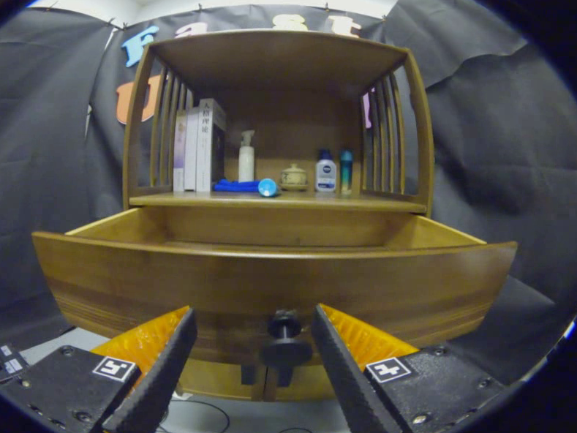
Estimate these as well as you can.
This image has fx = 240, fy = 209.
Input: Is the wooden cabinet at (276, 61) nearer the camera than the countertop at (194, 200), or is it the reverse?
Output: Pretty sure it's the countertop.
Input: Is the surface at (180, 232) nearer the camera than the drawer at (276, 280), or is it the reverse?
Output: Pretty sure it's the drawer at (276, 280).
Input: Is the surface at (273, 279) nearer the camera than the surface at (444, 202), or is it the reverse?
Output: Pretty sure it's the surface at (273, 279).
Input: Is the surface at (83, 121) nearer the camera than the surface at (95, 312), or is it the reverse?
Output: Pretty sure it's the surface at (95, 312).
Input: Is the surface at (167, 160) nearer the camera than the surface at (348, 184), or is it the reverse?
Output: Pretty sure it's the surface at (167, 160).
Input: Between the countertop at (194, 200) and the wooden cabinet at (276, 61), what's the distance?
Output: It comes to 17.1 inches.
